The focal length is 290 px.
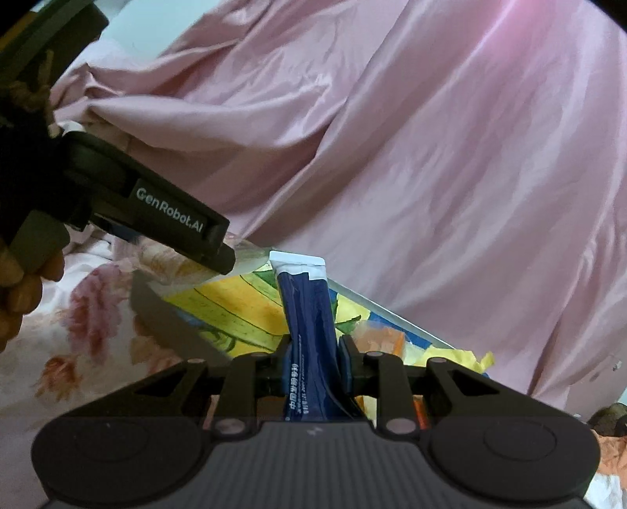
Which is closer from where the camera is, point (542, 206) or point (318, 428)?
point (318, 428)

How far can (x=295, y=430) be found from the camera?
5.2cm

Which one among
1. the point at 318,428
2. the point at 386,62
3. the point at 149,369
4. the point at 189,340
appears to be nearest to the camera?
the point at 318,428

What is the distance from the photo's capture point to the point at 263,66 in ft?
1.223

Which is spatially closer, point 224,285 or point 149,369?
point 149,369

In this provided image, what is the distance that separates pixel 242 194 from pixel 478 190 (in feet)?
1.100

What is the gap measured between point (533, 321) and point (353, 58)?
0.561 meters

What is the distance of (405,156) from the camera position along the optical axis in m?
0.428

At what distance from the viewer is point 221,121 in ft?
0.888

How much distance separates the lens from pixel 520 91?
314 mm

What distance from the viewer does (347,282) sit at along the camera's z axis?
0.448 m

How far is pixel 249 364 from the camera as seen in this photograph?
0.092 meters

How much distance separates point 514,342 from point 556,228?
0.224m

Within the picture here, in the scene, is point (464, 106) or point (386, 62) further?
point (464, 106)

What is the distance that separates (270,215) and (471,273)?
301 mm

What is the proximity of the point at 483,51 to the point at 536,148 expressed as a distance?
0.784ft

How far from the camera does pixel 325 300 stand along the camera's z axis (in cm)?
16.1

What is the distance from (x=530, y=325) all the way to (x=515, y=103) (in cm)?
39.1

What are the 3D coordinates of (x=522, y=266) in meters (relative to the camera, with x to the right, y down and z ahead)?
(0.330, -0.009, 0.378)

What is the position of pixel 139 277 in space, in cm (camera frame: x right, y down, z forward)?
(-14.4, 0.4, 20.6)

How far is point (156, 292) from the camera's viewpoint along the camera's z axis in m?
0.198

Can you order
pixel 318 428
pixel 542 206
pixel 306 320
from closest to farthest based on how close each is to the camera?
pixel 318 428, pixel 306 320, pixel 542 206

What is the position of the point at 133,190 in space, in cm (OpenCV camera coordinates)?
(-8.0, -3.6, 10.5)
